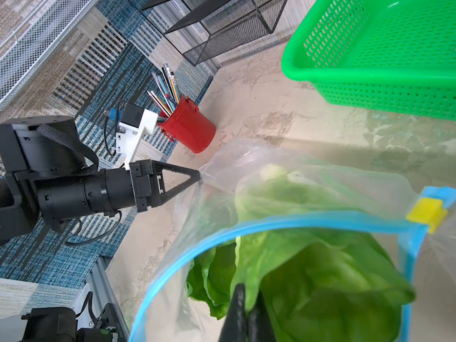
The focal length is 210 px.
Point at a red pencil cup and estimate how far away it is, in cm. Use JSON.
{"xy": [186, 126], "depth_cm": 50.0}
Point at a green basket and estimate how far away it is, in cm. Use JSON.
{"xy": [372, 48], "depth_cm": 34.3}
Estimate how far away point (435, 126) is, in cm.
23.9
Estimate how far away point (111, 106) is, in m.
0.617
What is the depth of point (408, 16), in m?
0.329
